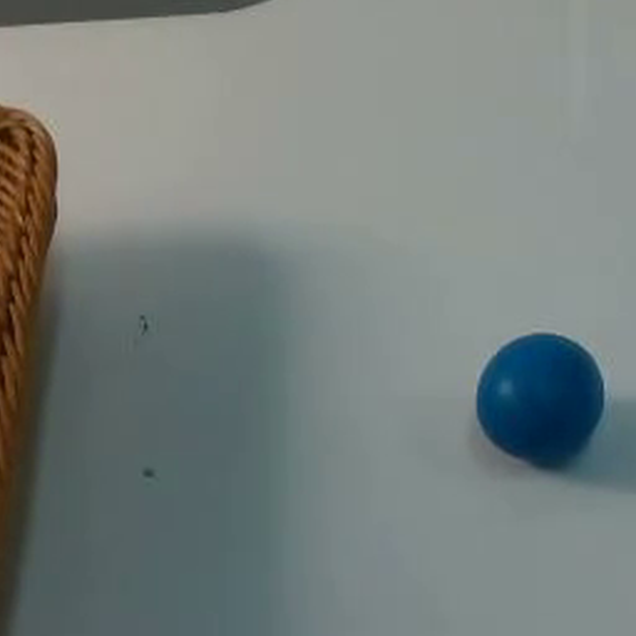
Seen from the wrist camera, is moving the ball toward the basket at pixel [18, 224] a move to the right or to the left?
Left.
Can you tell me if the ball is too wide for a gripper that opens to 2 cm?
Yes.
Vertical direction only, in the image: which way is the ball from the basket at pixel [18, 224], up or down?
Down.
